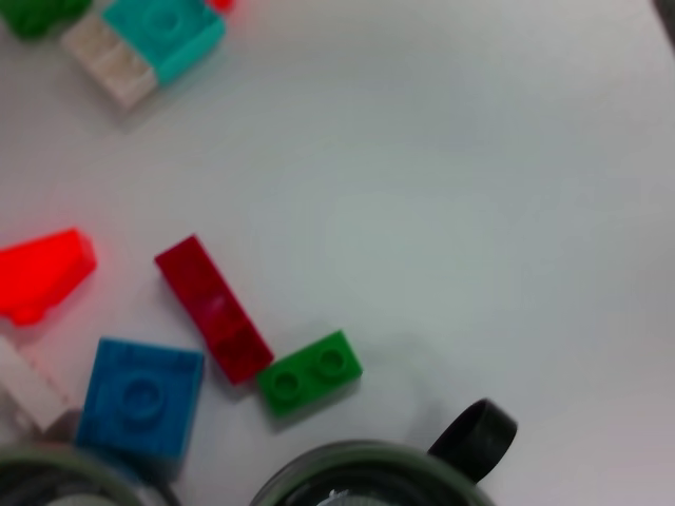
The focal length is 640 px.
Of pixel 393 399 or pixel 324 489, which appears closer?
pixel 324 489

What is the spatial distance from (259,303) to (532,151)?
109 mm

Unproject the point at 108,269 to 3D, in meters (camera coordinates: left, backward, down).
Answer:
(0.073, -0.213, 0.004)

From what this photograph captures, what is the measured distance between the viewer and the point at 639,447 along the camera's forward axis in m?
0.203

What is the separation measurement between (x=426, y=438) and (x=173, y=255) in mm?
98

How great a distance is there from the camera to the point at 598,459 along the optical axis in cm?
20.2

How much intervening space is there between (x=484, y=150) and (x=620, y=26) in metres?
0.073

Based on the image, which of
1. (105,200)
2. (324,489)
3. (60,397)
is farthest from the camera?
(105,200)

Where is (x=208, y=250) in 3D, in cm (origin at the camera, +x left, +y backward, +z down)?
(4.1, -21.5, -0.2)

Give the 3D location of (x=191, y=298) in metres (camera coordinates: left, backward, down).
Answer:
(0.044, -0.201, 0.013)

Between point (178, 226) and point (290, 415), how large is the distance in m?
0.073

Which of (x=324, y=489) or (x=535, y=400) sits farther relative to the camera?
(x=535, y=400)

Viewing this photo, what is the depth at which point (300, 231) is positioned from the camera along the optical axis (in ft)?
0.714

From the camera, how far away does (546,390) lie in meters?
0.207

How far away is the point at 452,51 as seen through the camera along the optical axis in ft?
0.774

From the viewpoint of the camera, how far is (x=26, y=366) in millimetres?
192

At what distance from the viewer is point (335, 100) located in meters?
0.230

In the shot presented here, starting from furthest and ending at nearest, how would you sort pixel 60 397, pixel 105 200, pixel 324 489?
pixel 105 200 > pixel 60 397 > pixel 324 489

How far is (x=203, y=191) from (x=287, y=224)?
0.102 feet

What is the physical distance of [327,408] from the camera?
0.204 meters

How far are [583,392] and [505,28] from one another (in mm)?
132

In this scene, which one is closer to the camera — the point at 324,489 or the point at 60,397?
the point at 324,489

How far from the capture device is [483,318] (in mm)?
212
